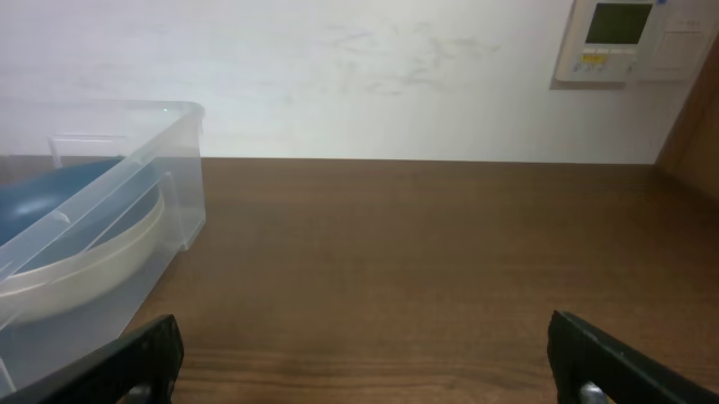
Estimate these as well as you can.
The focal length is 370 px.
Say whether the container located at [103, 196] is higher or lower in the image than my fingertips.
Higher.
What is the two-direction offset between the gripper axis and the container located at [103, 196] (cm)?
16.5 cm to the left / 2.4 cm down.
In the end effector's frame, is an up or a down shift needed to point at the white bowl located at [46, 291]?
Down.
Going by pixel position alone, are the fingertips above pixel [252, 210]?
No.
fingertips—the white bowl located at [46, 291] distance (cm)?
20.5 cm.
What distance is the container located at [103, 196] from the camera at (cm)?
23.5 cm.
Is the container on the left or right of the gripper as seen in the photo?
Left.
